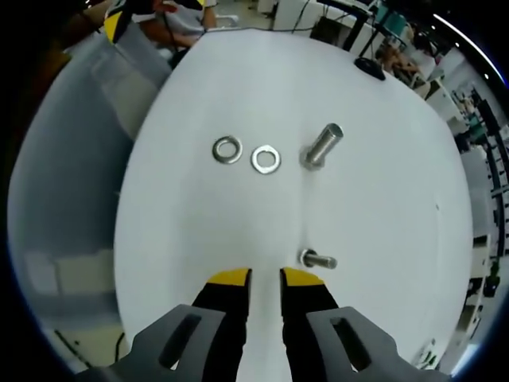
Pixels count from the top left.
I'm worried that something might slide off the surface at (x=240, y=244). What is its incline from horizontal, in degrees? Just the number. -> 0
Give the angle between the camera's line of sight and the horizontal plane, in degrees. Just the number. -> 74
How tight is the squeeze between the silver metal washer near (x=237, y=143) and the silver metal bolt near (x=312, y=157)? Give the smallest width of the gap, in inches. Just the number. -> 2.8
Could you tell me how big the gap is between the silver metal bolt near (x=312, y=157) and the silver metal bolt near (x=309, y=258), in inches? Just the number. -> 3.6
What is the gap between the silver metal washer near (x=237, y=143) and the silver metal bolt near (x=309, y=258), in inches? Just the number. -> 4.8
